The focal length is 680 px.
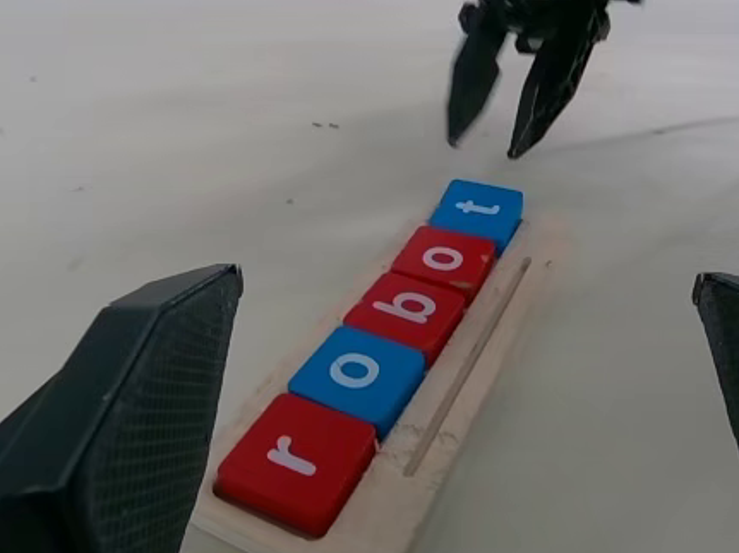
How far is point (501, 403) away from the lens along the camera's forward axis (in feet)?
0.670

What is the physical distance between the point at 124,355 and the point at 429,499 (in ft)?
0.368

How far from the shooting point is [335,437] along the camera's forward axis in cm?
17.0

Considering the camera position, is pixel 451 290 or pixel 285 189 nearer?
pixel 451 290

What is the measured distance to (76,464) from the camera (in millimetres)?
61

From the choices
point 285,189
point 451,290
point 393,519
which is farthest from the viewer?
point 285,189

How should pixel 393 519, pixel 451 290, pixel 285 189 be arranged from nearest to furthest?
1. pixel 393 519
2. pixel 451 290
3. pixel 285 189

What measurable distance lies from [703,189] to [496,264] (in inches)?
4.97

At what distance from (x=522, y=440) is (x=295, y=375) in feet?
0.218

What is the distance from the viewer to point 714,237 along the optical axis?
0.264 meters

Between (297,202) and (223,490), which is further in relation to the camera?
(297,202)

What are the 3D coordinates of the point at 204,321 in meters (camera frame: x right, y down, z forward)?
(-0.021, 0.006, 0.087)

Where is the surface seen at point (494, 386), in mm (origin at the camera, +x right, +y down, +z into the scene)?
(39, 34, 210)

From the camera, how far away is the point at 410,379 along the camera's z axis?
187mm

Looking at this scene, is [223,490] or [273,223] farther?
[273,223]

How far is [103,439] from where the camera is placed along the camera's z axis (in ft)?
0.209

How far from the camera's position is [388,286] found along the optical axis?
0.722ft

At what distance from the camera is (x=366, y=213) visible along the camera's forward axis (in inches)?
11.29

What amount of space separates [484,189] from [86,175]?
0.182 meters

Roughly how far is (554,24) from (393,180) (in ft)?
0.320

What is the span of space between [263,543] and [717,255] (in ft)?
0.654

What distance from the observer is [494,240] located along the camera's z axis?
241 millimetres

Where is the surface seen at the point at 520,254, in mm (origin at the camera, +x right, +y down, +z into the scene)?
(57, -8, 251)
